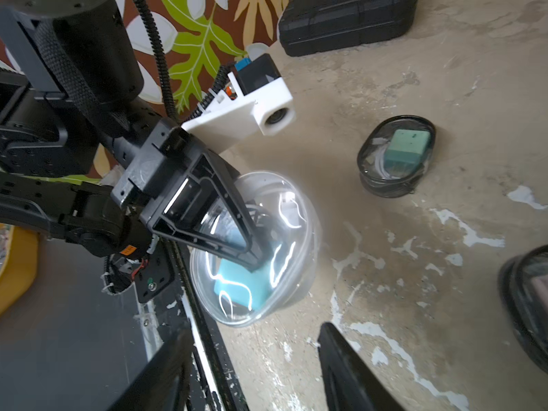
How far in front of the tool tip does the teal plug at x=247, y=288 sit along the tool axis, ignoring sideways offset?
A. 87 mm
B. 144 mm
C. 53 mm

C. 53 mm

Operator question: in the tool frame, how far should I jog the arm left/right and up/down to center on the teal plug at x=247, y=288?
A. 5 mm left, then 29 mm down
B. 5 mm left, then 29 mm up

A. 5 mm left, then 29 mm down

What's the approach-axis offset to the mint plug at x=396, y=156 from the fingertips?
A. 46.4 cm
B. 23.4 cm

B. 23.4 cm

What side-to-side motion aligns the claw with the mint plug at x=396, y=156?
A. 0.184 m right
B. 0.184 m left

A. 0.184 m right

